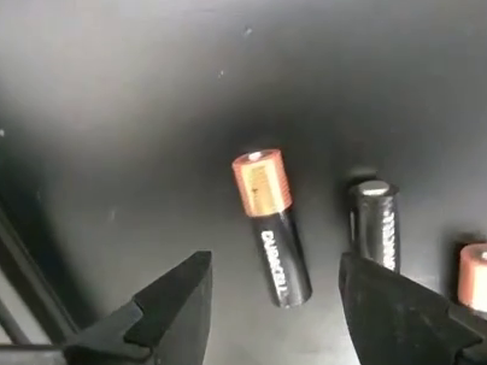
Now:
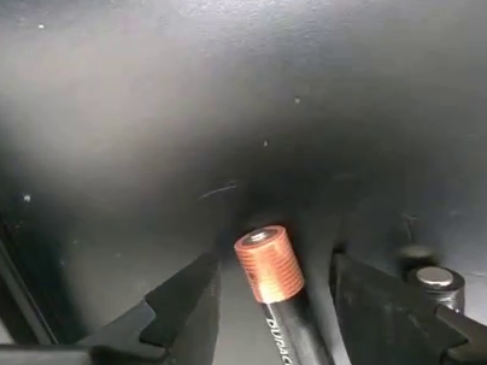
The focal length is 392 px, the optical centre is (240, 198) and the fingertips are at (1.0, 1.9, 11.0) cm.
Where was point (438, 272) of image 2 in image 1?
[378, 184]
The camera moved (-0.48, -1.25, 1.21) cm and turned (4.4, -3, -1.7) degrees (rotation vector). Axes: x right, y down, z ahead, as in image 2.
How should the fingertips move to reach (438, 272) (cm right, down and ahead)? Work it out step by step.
In image 1: (378, 184)
Lens distortion: small
Without the rotation = (378, 184) rotated by (-4.4, 3, 1.7) degrees = (402, 219)
Parallax in y = 219 - 272 = -53 px
Pixels from centre = 219 - 198 = 21 px
Depth = (focal length · move down - pixels from centre · move ahead) / parallax = (392 · (-1.25) - 21 · 1.21) / (-53) = (-490 - 25.41) / (-53) = -515.41 / (-53) = 9.7 cm
Right of the camera = (x - centre x) · depth / focal length = (438 - 240) · 9.7 / 392 = 4.9 cm
Down from the camera = (y - centre y) · depth / focal length = (272 - 198) · 9.7 / 392 = 1.8 cm
Offset = (right, down, depth) - fingertips = (4.9, 1.8, 9.7) - (1.0, 1.9, 11.0) = (3.9, -0.1, -1.3) cm
Is that point where the fingertips would close? maybe
